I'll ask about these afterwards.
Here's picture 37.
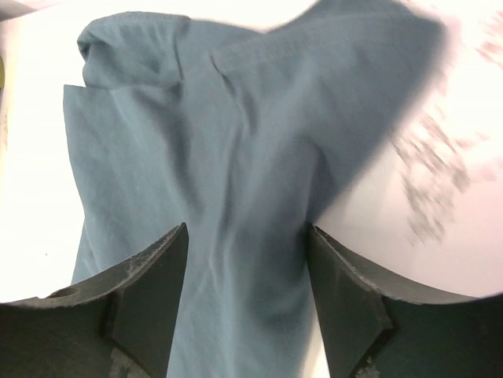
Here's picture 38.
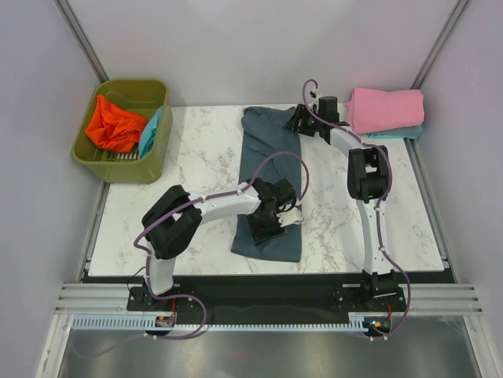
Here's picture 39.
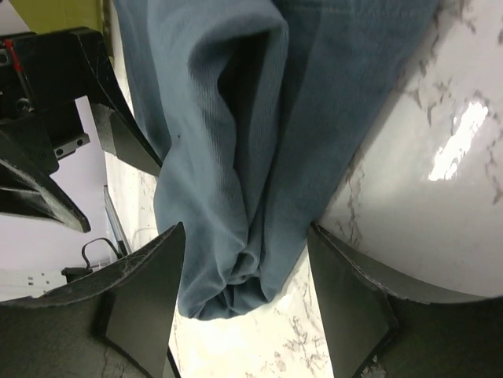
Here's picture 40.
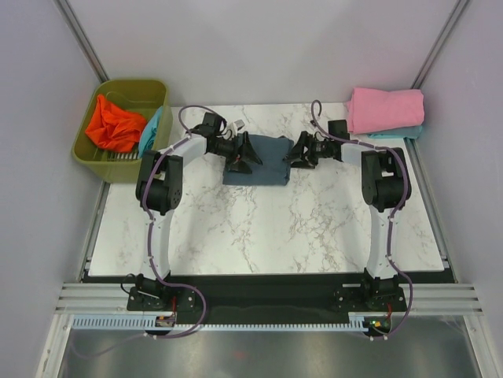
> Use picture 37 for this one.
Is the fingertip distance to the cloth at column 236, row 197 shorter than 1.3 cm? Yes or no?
no
